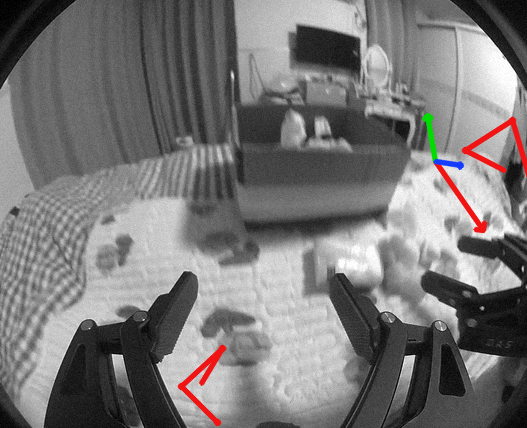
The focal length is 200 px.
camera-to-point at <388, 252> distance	19.7 centimetres
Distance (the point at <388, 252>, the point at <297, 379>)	16.3 centimetres
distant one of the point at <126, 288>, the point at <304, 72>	The point at <304, 72>
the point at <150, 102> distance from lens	151.5 centimetres
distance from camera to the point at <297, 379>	12.3 centimetres
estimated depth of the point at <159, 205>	25.9 centimetres
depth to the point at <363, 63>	149.6 centimetres
